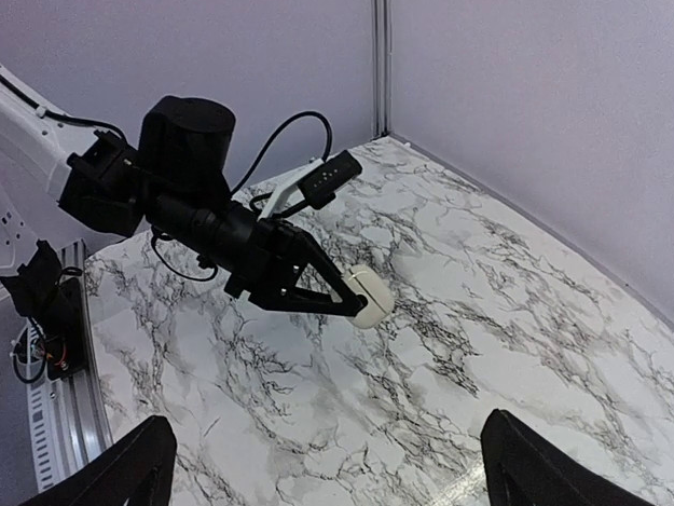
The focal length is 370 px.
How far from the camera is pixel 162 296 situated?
1.652 ft

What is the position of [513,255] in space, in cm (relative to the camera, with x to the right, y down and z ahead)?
(27.3, 0.3, 53.1)

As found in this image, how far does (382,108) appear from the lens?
2.800 ft

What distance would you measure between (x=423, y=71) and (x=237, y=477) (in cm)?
76.7

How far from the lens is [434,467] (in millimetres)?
320

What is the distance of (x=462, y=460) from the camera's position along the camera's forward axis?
1.059 feet

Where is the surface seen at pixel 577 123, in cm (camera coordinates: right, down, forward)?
(37.2, -19.8, 46.8)

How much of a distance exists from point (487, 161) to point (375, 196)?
235 mm

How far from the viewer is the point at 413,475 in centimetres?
31.6

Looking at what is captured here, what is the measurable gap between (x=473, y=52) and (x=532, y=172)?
0.239 meters

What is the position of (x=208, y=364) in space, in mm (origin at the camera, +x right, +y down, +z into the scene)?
(-155, 135, 421)

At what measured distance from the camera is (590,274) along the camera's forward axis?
49.0 cm

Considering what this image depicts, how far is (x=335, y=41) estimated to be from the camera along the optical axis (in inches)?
27.51

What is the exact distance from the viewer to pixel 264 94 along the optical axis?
684 millimetres

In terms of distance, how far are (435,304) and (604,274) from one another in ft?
0.996

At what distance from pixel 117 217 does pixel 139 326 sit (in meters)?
0.245

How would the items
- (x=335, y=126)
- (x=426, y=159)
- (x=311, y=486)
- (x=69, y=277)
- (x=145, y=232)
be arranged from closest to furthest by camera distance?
(x=311, y=486) < (x=69, y=277) < (x=145, y=232) < (x=426, y=159) < (x=335, y=126)

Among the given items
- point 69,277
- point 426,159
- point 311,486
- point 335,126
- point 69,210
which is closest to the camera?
point 69,210

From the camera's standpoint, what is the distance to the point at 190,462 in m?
0.328

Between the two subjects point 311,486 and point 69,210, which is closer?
point 69,210

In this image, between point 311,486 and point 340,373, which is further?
point 340,373

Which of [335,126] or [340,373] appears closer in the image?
[340,373]

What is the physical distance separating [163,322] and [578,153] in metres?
0.670
